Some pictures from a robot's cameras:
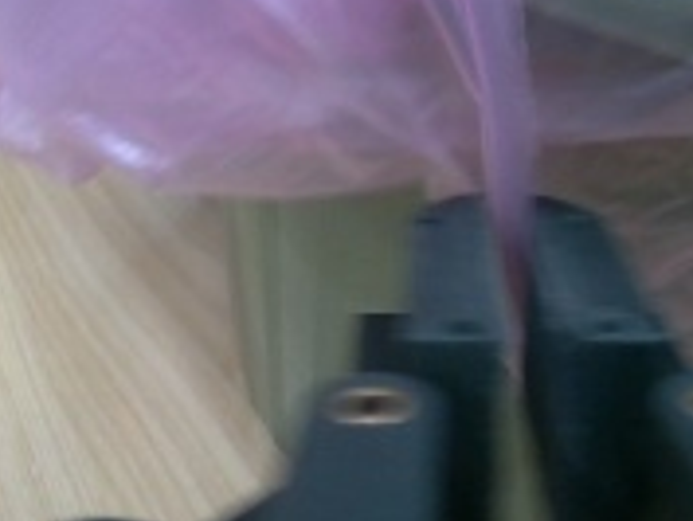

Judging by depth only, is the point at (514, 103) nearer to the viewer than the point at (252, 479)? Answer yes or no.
yes
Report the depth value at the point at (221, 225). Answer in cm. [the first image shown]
31.3
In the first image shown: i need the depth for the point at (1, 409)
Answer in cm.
26.0
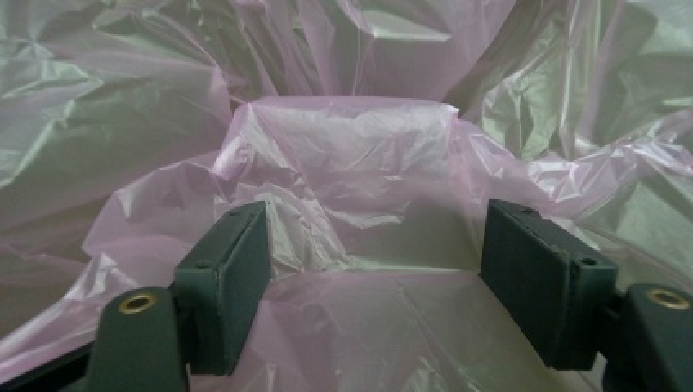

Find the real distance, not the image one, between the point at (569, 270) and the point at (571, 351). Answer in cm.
1.8
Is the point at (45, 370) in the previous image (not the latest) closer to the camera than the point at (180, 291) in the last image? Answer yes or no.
no
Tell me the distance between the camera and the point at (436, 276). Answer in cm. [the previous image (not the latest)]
8.8
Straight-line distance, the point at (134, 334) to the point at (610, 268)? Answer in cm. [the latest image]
8.3
